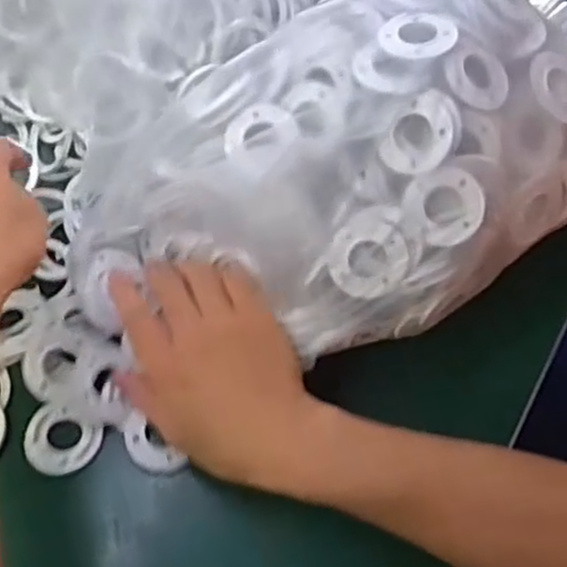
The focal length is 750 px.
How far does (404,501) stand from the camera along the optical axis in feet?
1.278

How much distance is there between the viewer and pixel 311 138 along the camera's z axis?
423mm

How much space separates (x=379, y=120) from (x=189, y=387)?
0.180 meters

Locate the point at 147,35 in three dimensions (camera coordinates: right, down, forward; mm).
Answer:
(-94, -172, 513)

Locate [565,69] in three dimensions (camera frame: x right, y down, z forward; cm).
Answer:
(17.1, -13.0, 44.0)

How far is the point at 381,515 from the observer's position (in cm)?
39.6

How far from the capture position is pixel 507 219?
425 millimetres

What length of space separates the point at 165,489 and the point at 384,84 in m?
0.281

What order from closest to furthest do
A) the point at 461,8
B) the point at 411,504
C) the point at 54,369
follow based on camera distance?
the point at 411,504, the point at 461,8, the point at 54,369

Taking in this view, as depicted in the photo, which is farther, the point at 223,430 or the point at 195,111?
the point at 195,111

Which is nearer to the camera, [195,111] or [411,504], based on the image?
[411,504]

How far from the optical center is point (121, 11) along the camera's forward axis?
52.0 cm

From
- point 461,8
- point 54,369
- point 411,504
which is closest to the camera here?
point 411,504

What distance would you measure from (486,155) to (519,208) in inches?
1.73

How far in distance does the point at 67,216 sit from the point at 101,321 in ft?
0.296

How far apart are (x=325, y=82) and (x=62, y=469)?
0.899 feet

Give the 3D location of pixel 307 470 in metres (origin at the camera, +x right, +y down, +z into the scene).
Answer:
(0.013, 0.098, 0.401)

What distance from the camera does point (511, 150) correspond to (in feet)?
1.398

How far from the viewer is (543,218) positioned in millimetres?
449

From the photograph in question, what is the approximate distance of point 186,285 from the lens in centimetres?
43.7

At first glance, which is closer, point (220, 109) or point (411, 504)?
point (411, 504)

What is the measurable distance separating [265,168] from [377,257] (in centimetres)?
8.3

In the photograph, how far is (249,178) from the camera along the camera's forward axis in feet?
1.423
